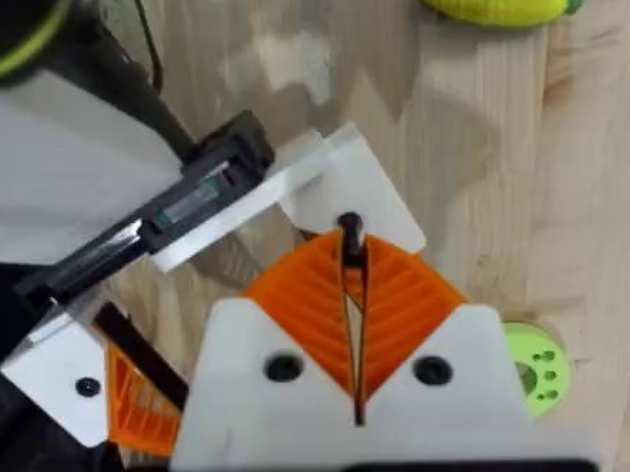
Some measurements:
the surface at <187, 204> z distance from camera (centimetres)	18.3
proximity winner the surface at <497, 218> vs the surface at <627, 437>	surface at <497, 218>
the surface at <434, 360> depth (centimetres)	14.2
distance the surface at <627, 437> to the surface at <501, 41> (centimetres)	36.1
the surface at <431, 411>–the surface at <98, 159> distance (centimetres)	11.0
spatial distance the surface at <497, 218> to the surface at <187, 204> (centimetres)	26.5
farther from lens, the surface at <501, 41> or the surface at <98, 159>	surface at <501, 41>
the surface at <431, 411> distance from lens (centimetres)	12.7
